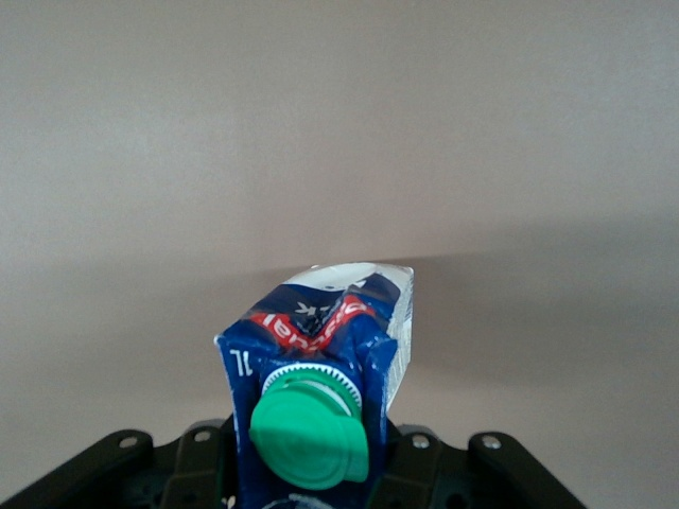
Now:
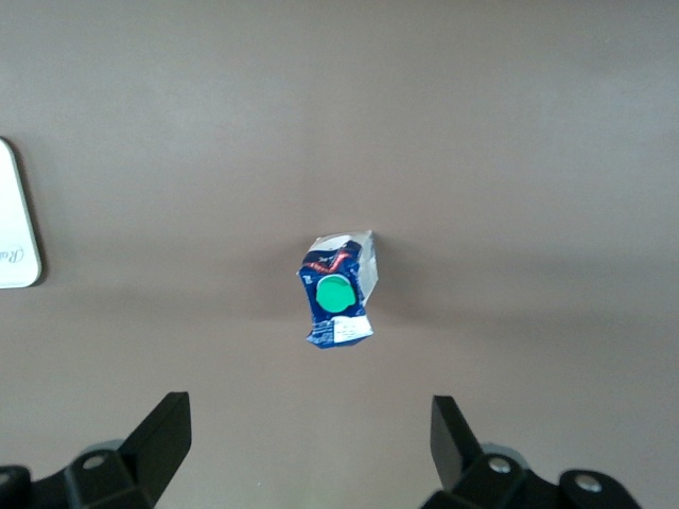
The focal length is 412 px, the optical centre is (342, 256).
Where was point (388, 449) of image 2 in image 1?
out of view
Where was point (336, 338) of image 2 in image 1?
out of view
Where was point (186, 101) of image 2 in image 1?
[46, 120]
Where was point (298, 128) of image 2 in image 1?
[229, 141]
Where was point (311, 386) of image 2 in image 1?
out of view
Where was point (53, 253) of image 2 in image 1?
out of view
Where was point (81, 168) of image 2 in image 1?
out of view
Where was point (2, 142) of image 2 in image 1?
out of view
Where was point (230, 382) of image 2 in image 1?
out of view
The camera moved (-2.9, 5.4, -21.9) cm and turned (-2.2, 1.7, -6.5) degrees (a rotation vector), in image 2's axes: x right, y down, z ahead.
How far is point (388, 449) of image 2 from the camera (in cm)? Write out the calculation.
Same point in image 1: out of view, so can't triangulate
Depth by eye ≈ 62.0 cm
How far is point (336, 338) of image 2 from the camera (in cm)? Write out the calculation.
Same point in image 1: out of view, so can't triangulate
Depth by eye ≈ 39.2 cm
